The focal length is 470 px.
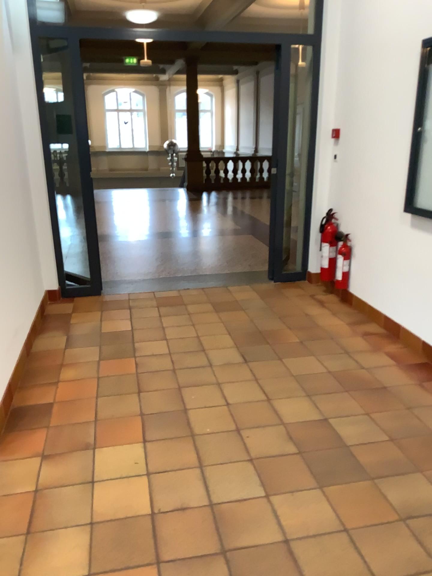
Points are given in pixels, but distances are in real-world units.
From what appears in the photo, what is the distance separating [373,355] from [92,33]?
11.3ft

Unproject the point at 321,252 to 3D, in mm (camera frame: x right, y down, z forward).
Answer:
(1049, -292, 4660)

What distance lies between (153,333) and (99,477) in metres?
1.67

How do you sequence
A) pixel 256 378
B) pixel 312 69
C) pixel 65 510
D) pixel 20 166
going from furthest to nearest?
pixel 312 69 → pixel 20 166 → pixel 256 378 → pixel 65 510

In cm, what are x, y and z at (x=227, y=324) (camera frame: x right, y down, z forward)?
(10, 35, 397)

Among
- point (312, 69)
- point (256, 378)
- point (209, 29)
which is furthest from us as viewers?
point (312, 69)

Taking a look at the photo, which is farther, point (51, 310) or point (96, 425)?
point (51, 310)

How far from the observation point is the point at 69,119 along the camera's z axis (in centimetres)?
418

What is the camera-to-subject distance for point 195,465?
2270 mm

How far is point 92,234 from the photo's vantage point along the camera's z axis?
4.58m

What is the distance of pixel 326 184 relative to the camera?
472 cm

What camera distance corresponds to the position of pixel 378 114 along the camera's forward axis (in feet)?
12.2

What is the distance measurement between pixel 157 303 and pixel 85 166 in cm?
142

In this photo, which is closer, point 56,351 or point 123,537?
point 123,537

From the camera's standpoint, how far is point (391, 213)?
3609 mm

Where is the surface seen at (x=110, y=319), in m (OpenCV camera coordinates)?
(-0.90, 0.32, 4.05)

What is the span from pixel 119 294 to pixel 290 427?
2569 millimetres

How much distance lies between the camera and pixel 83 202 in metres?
4.39

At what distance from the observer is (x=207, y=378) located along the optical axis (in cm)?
309

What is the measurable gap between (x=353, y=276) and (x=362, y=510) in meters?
2.67

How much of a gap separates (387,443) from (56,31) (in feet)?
12.9

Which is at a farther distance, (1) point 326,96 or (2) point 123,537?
(1) point 326,96

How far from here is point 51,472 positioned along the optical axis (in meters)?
2.22
